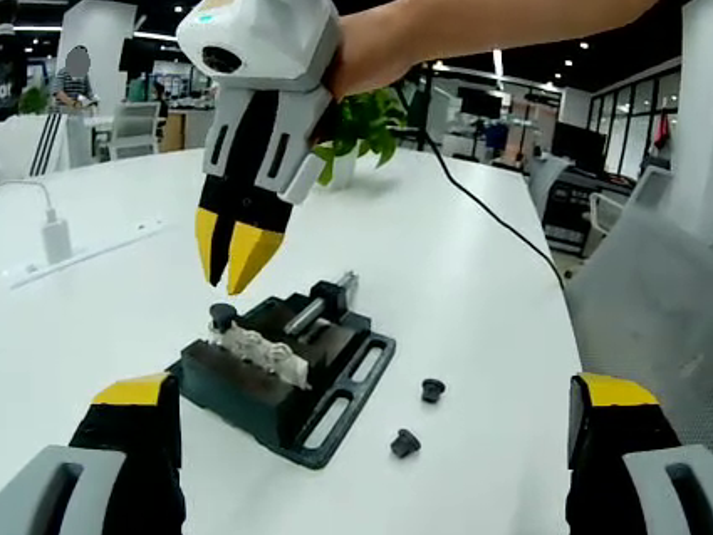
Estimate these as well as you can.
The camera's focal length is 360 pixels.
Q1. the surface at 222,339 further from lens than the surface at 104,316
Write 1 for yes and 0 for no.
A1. 0

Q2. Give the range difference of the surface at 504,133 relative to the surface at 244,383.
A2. 432.2 cm

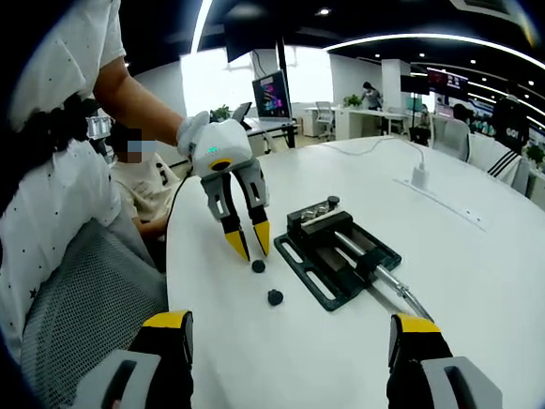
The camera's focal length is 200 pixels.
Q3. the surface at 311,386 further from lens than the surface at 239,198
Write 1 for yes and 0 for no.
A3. 0

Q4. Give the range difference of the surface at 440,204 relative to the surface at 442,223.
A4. 5.3 cm

